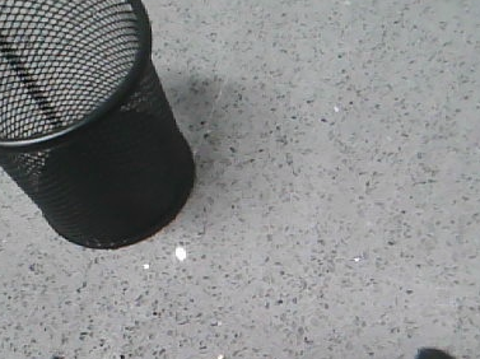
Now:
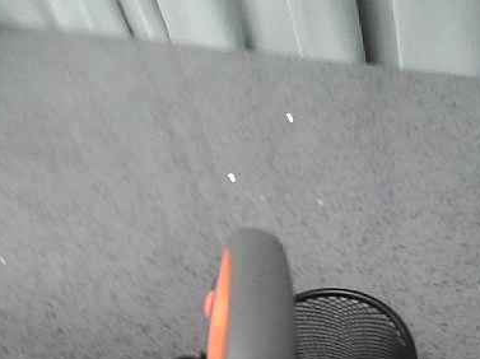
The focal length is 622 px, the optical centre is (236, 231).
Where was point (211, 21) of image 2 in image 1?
out of view
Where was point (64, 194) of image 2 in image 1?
out of view
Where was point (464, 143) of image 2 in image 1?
out of view
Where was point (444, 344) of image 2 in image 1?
[214, 55]
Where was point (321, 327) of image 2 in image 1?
[47, 30]
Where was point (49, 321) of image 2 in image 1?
out of view
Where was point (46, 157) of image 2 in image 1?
out of view
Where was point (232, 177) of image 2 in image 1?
out of view
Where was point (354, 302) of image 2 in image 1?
out of view
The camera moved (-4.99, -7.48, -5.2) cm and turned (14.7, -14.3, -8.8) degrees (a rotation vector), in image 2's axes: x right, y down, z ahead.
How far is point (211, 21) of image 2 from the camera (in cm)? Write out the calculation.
Same point in image 1: out of view, so can't triangulate
Depth: about 72.7 cm
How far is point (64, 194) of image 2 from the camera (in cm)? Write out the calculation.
Same point in image 1: out of view, so can't triangulate
Depth: about 62.7 cm
